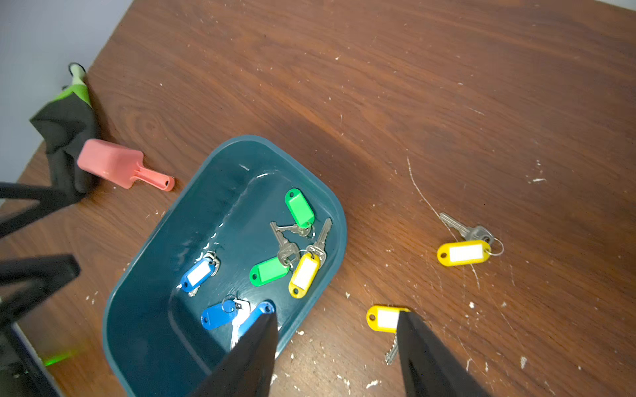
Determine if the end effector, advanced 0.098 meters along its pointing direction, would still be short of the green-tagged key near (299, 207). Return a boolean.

true

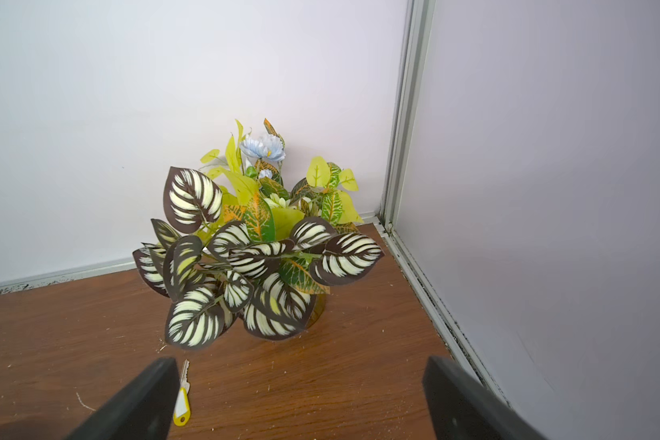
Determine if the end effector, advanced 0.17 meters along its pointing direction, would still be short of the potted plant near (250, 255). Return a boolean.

false

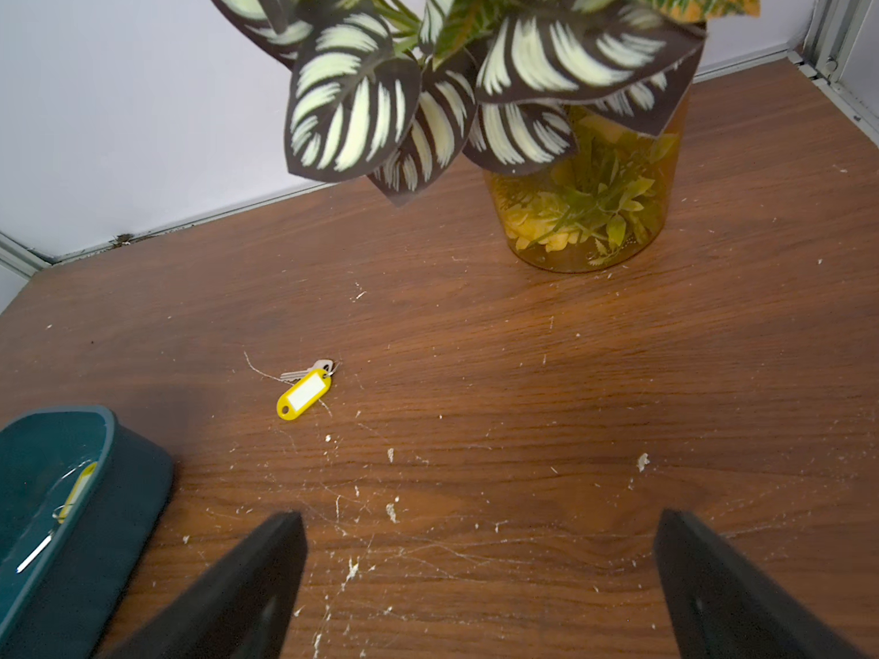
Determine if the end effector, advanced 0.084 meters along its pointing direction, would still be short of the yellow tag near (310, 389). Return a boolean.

true

